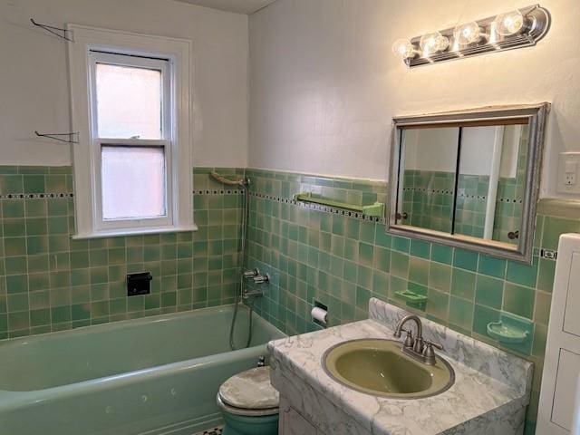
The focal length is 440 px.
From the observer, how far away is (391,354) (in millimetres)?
1701

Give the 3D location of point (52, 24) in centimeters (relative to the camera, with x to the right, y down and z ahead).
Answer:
(-129, -105, 240)

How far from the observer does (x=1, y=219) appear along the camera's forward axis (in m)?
2.41

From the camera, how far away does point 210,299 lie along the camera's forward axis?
3.10 meters

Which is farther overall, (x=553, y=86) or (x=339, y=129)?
(x=339, y=129)

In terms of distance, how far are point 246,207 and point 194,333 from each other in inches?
36.2

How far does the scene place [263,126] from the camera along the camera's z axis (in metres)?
2.84

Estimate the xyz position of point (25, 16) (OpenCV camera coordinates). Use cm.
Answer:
(-140, -106, 234)

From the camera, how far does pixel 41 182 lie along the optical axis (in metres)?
2.48

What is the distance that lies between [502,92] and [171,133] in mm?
2031

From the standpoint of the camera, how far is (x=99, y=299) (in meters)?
2.73

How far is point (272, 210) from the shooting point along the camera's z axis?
278cm

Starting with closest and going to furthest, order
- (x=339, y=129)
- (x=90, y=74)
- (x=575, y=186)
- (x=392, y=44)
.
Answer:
(x=575, y=186) → (x=392, y=44) → (x=339, y=129) → (x=90, y=74)

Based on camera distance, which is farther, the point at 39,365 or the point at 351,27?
the point at 39,365

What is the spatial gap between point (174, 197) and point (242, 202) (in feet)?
1.53

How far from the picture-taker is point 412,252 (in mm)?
1792

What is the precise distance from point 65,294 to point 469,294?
2.25 metres

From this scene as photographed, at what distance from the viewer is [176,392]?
2.23 meters

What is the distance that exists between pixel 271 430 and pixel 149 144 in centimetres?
184

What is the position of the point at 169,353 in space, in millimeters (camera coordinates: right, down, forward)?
(-786, 893, 2898)

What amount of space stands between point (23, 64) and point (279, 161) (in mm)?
1480

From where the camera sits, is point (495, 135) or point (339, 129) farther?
point (339, 129)

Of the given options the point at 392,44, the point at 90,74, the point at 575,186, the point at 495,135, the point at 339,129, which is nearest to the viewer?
the point at 575,186
